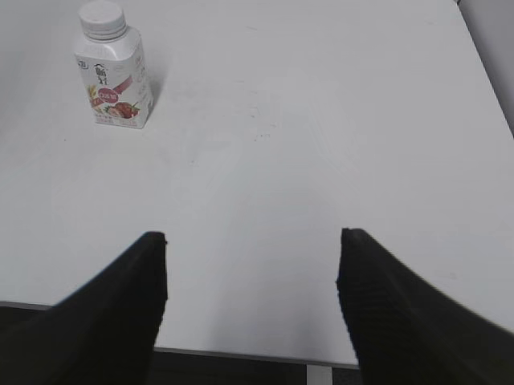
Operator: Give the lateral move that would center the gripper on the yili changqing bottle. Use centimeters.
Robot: left 13.2
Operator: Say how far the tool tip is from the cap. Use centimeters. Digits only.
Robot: 32.5
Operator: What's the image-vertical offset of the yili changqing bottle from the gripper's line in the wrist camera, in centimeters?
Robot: up 0.3
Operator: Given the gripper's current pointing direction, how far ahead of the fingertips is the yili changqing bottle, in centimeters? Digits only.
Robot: 30.0
